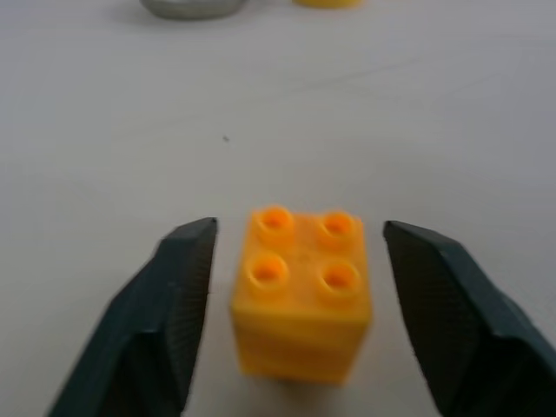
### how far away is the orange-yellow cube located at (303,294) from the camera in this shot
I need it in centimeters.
about 8.4 cm

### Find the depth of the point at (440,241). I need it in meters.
about 0.079 m

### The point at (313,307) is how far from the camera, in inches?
about 3.2 in

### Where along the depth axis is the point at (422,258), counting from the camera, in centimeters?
about 8.2 cm

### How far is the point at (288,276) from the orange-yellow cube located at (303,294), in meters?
about 0.006 m

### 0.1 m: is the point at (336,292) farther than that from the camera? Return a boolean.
false

